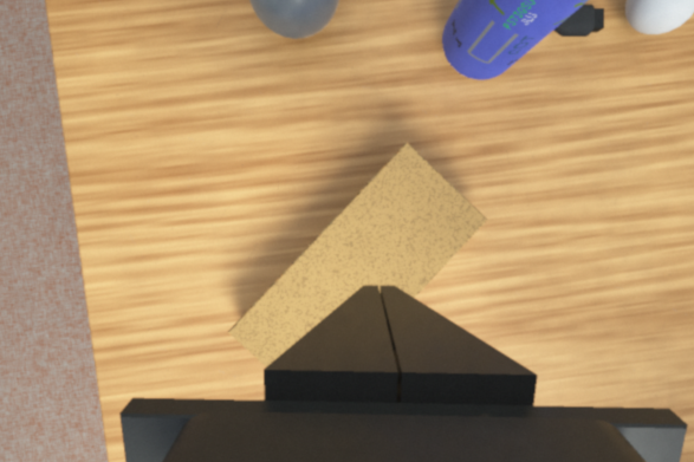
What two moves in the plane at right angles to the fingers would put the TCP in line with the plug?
right: 14.2 cm / up: 13.6 cm
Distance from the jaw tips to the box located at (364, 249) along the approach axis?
about 8.9 cm
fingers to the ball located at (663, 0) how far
about 26.3 cm
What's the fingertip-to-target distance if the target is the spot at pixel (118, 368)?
about 21.6 cm
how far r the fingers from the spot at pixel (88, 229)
about 22.2 cm
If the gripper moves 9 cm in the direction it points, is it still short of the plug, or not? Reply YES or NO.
YES
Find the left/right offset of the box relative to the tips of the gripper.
left: 0.4 cm
